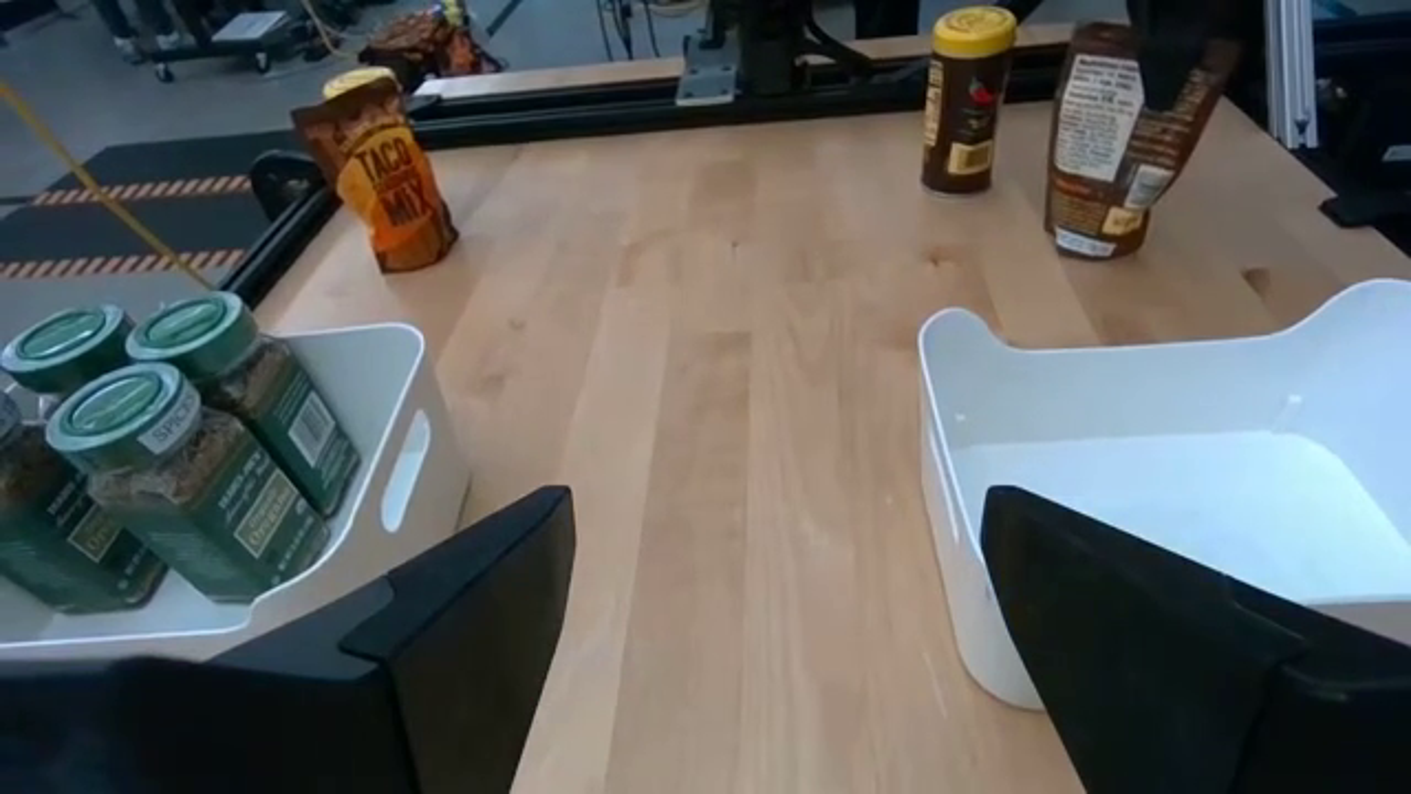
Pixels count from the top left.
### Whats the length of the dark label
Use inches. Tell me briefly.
Around 3.3 inches long.

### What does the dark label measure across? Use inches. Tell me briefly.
About 1.7 inches, judging by the image.

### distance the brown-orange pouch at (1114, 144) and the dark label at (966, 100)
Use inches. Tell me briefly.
~3.9 inches

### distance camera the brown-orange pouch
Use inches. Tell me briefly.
I'd estimate 15.1 inches.

